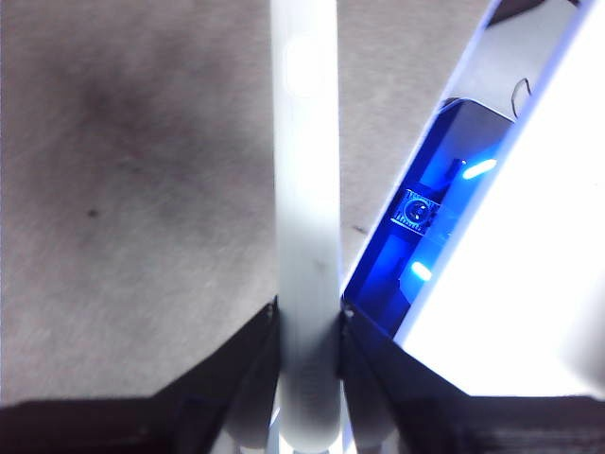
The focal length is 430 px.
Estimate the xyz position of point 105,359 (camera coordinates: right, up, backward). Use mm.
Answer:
(-123, -79, -259)

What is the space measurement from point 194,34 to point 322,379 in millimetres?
218

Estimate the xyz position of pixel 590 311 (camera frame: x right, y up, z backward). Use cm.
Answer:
(17.2, -5.1, -26.4)

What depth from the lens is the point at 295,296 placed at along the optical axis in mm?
114

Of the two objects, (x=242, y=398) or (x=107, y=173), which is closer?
(x=242, y=398)

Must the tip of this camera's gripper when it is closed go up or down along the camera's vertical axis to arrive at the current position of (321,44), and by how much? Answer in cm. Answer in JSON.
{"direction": "up", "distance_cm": 7.4}

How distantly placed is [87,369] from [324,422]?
0.661 feet

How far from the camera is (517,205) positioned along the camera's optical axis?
0.852 feet

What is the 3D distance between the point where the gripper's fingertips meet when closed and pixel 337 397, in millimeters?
26

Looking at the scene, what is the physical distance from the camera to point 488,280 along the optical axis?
0.261 metres

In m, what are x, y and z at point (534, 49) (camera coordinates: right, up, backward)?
(0.539, 0.427, -1.034)

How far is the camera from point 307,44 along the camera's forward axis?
0.110m

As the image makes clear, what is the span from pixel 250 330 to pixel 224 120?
0.175m

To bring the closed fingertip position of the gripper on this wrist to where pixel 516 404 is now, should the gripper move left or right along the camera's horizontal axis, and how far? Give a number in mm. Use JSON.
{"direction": "right", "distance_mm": 27}

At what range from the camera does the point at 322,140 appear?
0.367 ft

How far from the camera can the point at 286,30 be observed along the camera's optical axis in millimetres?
111

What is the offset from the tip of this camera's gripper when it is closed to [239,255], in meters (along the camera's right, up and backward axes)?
(-0.042, 0.010, -0.126)

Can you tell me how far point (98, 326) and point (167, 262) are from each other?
56mm

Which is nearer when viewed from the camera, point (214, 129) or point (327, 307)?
point (327, 307)

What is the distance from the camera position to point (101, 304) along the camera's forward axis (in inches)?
10.16

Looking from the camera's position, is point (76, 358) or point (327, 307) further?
point (76, 358)

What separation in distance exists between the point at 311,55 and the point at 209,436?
9.0 centimetres

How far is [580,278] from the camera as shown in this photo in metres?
0.263

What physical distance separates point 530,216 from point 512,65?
36.60 inches

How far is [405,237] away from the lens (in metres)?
0.859

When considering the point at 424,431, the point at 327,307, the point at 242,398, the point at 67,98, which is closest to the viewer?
the point at 424,431

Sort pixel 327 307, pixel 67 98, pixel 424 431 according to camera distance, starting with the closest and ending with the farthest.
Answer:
pixel 424 431, pixel 327 307, pixel 67 98
